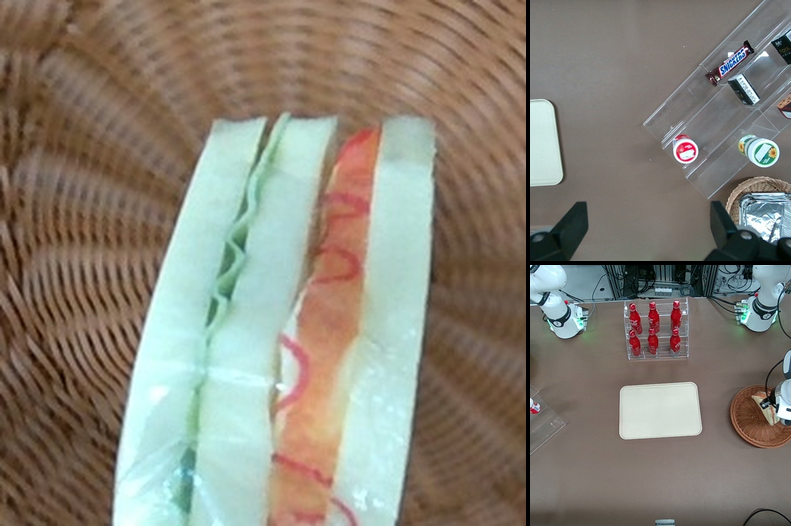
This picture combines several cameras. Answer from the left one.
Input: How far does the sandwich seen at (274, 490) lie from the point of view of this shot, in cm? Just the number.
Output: 13.0
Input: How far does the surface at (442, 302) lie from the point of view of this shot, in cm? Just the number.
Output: 27.7
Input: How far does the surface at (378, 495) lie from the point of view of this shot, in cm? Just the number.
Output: 13.0
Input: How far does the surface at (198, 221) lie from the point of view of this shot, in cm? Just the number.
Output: 16.1
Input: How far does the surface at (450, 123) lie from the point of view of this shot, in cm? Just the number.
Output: 26.2
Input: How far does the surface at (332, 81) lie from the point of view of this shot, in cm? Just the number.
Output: 27.0
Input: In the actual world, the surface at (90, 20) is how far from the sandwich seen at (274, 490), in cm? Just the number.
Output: 19.9
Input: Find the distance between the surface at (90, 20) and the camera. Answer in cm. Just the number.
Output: 28.2
